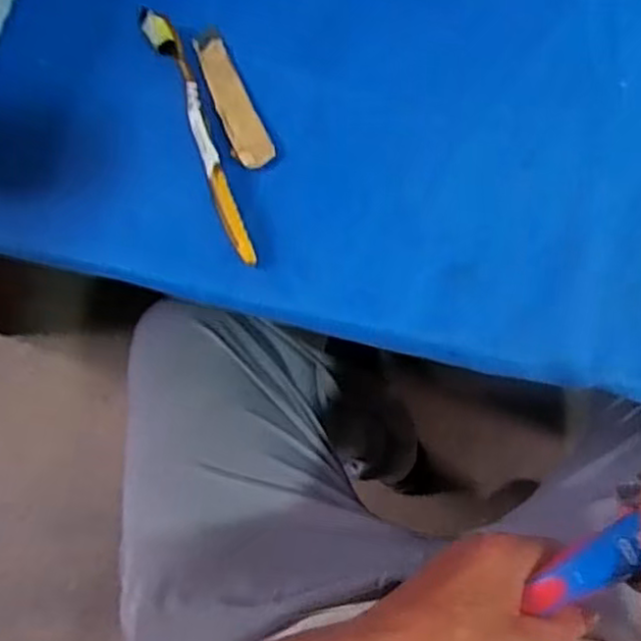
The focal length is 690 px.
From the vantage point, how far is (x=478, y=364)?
406 mm

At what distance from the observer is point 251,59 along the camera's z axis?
497 millimetres

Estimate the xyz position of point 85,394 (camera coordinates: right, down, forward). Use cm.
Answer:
(-34.3, 12.4, 115.0)

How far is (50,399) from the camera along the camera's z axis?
1.139 m

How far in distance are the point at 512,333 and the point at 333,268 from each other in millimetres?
118

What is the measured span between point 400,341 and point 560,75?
0.707 feet

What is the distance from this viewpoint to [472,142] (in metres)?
0.457

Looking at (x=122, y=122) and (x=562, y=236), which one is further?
(x=122, y=122)

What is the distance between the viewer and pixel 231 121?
478 millimetres

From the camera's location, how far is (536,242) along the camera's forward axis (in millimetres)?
423

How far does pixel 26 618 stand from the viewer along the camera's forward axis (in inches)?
39.36

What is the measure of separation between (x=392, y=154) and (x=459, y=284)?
0.100m

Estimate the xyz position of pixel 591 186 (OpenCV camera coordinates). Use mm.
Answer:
(177, -85, 431)

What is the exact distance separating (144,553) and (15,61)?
331mm

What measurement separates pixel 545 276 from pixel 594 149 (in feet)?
0.319

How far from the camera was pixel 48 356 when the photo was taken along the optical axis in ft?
3.790

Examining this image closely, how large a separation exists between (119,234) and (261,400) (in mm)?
167

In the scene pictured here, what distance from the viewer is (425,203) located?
0.447 metres

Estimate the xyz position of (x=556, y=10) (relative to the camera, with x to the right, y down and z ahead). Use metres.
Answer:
(0.167, -0.211, 0.481)
